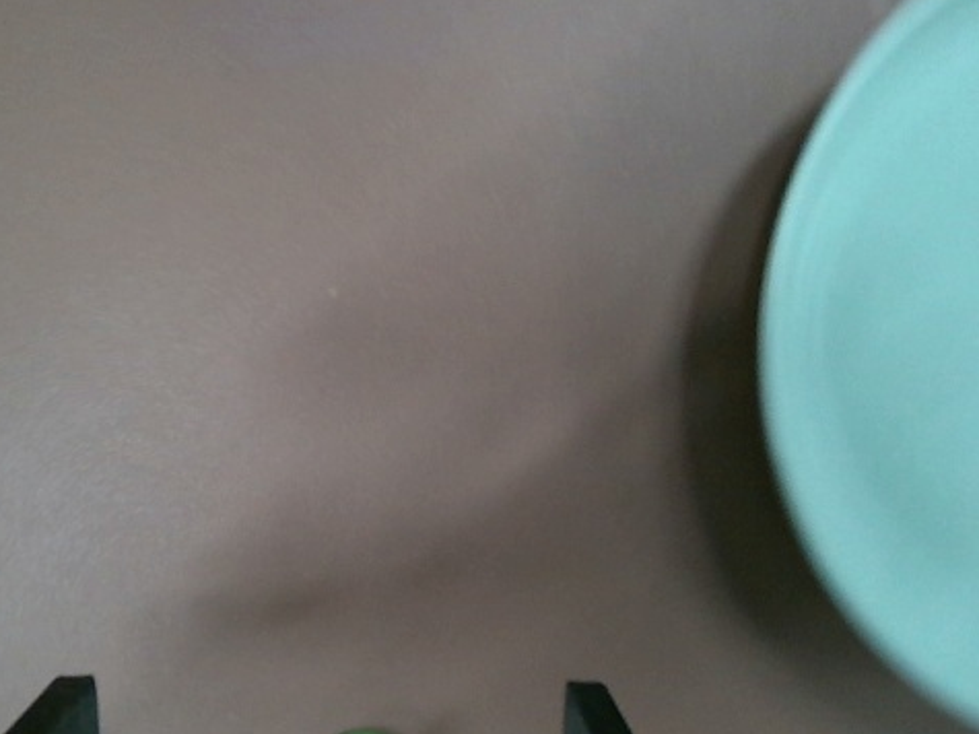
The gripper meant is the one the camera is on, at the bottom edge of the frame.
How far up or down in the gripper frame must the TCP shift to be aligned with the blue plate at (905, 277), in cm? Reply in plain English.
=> The up/down offset of the blue plate at (905, 277) from the tool axis, in the gripper frame, is 8.8 cm up.
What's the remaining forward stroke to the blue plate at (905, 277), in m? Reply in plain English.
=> The along-axis distance from the fingertips to the blue plate at (905, 277) works out to 0.043 m.
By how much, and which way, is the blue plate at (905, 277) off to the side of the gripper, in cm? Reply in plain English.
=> Compared with the fingertips, the blue plate at (905, 277) sits off to the side by 14.0 cm right.
